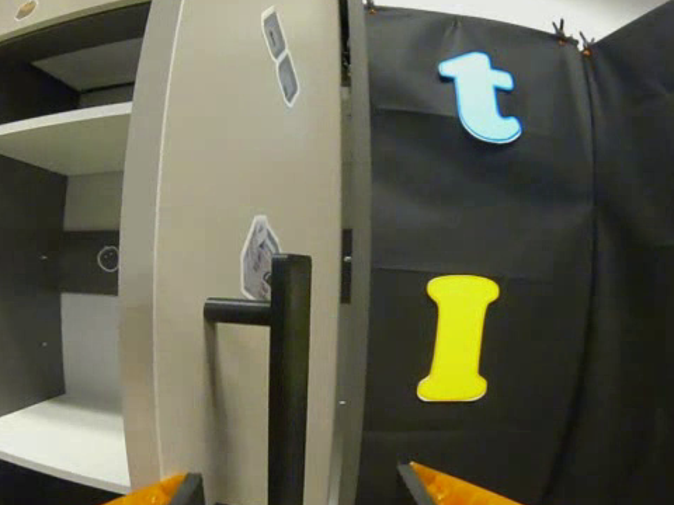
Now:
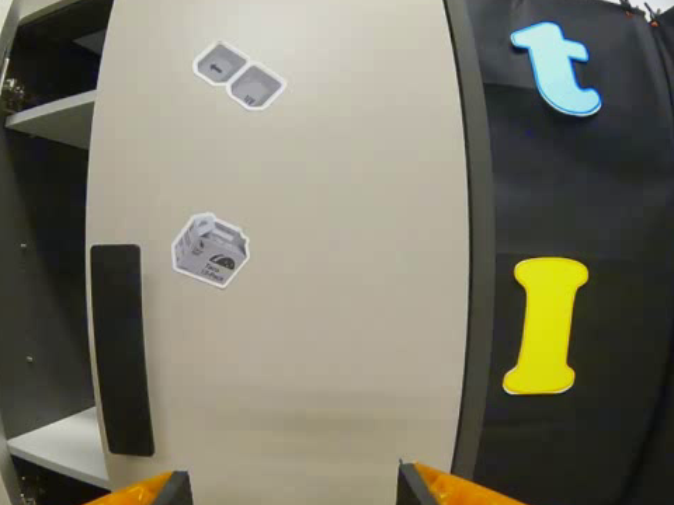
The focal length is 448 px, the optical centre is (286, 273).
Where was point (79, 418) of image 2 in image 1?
[25, 414]
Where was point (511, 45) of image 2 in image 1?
[438, 75]
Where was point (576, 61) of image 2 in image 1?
[501, 89]
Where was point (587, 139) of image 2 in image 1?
[504, 164]
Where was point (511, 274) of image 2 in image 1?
[423, 290]
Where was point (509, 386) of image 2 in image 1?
[422, 394]
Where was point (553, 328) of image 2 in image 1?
[465, 341]
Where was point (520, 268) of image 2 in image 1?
[432, 285]
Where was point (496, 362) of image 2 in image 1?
[409, 370]
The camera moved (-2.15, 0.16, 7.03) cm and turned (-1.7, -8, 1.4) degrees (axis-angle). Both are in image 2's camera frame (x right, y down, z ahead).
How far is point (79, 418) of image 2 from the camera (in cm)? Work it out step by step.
Same point in image 1: (25, 414)
Lens distortion: too large to triangulate
Depth ≈ 55.8 cm
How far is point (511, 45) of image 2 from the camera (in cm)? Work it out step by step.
Same point in image 1: (438, 75)
Lens distortion: too large to triangulate
Depth ≈ 76.2 cm
